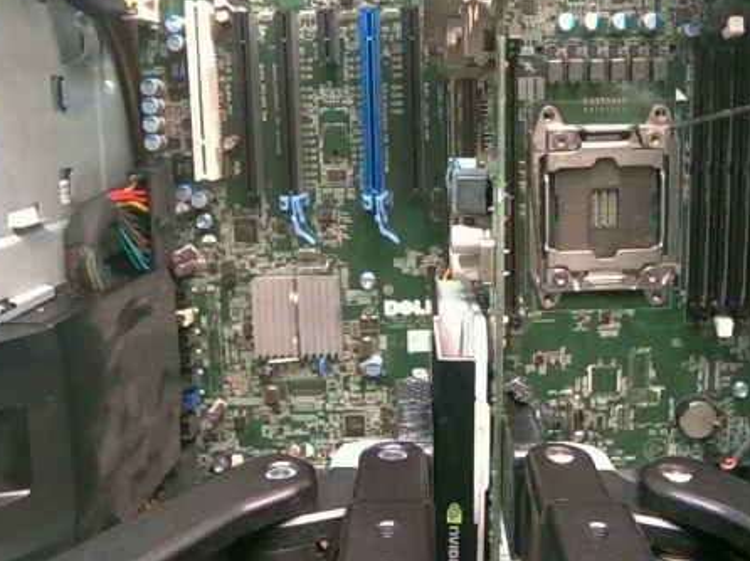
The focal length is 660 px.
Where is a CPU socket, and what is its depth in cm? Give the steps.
Pixel: (604, 225)
Opposite edges: (603, 125), (603, 291)
Apparent size = 291 - 125 = 166 px
True size ≈ 8.4 cm
Distance from the camera = focal length × true size / apparent size = 660 × 8.4 / 166 = 33.4 cm
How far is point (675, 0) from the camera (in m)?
0.324
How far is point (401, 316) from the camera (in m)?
0.343
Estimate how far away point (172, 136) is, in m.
0.331
